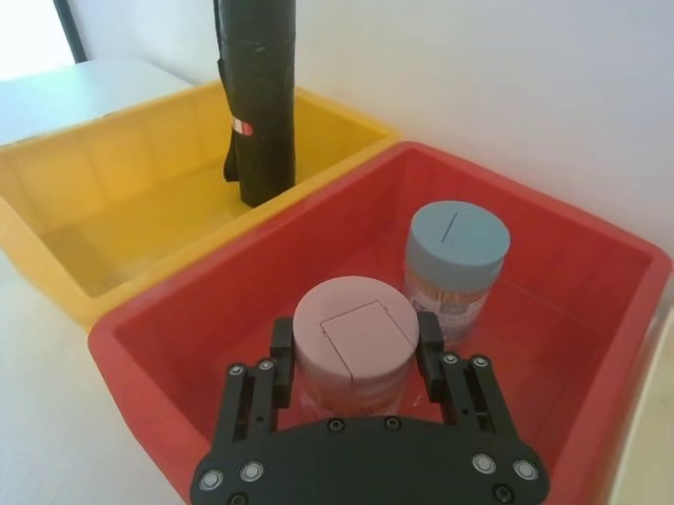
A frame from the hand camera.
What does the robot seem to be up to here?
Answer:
Picking up or placing a jar
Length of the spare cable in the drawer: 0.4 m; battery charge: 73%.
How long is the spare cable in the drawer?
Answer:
The spare cable in the drawer is 0.4 m long.
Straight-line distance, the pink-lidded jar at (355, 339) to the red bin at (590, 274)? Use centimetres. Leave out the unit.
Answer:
16.9
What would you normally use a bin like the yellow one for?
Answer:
Holding or sorting items
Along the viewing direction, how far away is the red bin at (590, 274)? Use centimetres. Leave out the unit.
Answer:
24.5
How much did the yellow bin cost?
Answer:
Can't tell from the photo
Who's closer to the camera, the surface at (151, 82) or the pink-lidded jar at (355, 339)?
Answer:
pink-lidded jar at (355, 339)
